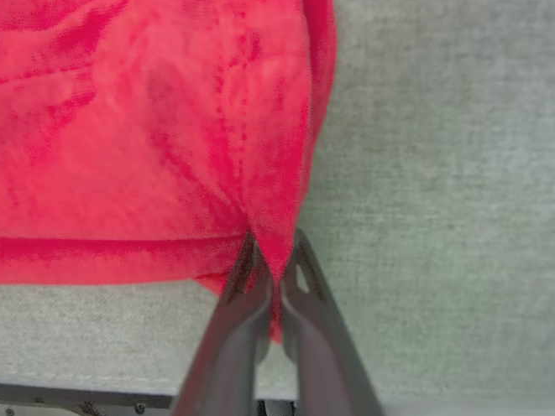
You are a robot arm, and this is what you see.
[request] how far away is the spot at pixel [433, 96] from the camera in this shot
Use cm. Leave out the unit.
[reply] 9.2
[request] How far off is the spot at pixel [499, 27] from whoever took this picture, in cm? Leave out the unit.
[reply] 8.7
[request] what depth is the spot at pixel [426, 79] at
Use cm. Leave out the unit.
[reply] 9.1
